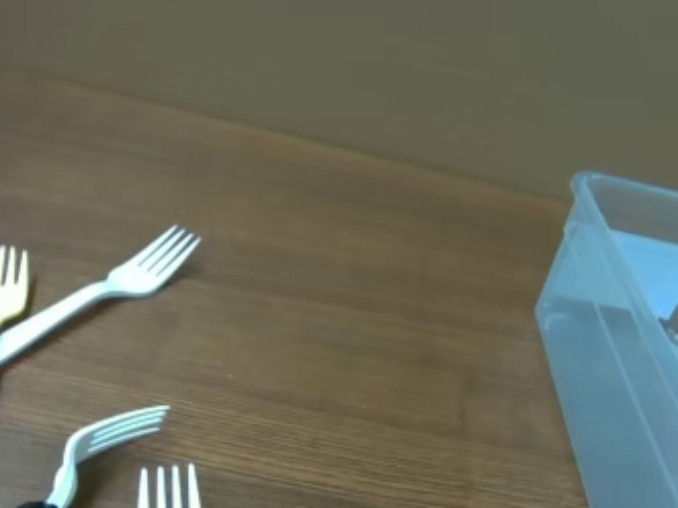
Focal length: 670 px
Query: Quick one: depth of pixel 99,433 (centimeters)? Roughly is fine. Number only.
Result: 28
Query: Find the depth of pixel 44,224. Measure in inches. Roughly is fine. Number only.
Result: 16
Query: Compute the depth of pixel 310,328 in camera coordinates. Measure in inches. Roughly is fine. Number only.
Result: 15
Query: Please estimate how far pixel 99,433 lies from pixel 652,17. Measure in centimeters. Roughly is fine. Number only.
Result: 51
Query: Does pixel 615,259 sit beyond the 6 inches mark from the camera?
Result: Yep.
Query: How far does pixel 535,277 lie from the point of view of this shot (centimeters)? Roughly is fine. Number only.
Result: 48
